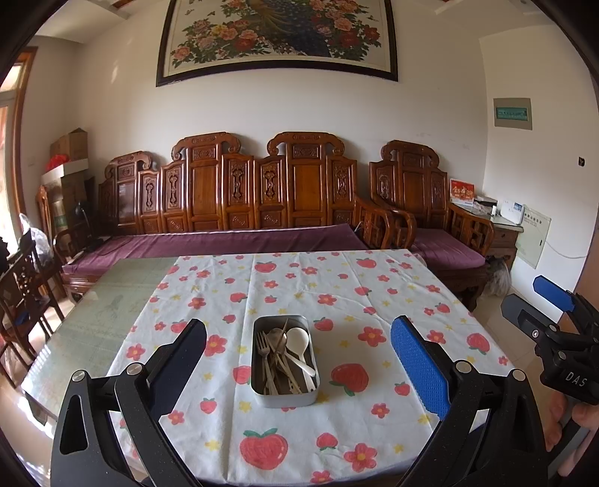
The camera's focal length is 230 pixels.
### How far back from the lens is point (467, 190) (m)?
I'd estimate 1.54 meters.

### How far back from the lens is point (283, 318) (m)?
I'd estimate 0.53 meters.

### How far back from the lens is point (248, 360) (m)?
I'd estimate 0.46 meters.

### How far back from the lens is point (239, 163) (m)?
I'd estimate 1.45 meters.

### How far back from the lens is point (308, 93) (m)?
I'd estimate 1.32 meters.

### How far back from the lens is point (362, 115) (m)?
I'd estimate 1.40 meters.

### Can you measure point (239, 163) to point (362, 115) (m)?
0.95 meters or so.

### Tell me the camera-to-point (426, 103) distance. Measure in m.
About 1.35 meters from the camera.

